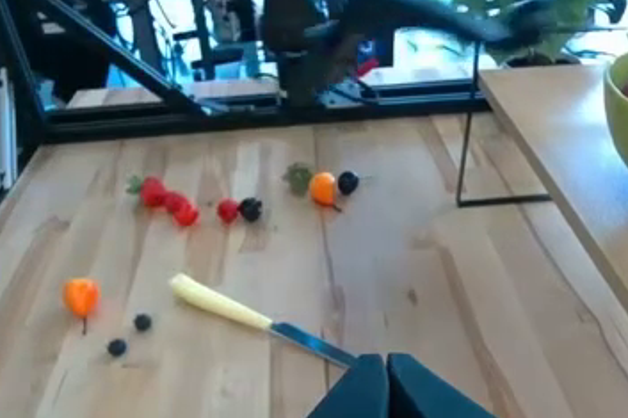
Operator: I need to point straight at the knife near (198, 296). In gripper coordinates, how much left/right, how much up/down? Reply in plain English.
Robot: To center the knife near (198, 296) on the tool axis, the gripper moves 13.7 cm to the left and 13.1 cm down.
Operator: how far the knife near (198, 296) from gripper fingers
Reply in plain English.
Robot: The gap between the jaw tips and the knife near (198, 296) is about 42.5 cm.
